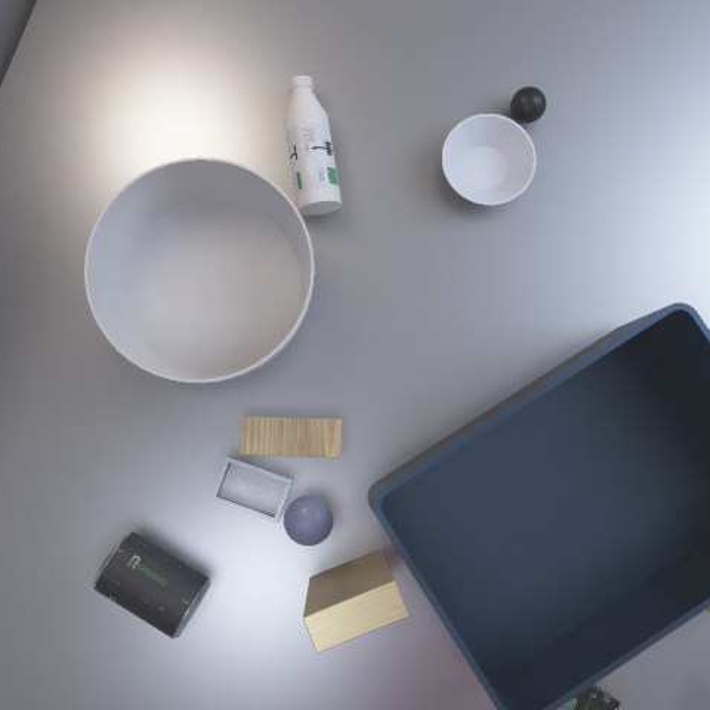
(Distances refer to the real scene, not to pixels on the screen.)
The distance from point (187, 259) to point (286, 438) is 9.8 inches.
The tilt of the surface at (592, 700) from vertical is 90°.
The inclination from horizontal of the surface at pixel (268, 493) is 0°.
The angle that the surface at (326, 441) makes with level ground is 0°.
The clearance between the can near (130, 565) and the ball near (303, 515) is 3.9 inches.
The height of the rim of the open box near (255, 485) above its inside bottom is 0.9 inches.
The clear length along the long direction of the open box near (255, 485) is 2.8 inches.
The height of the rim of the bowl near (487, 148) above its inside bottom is 1.2 inches.
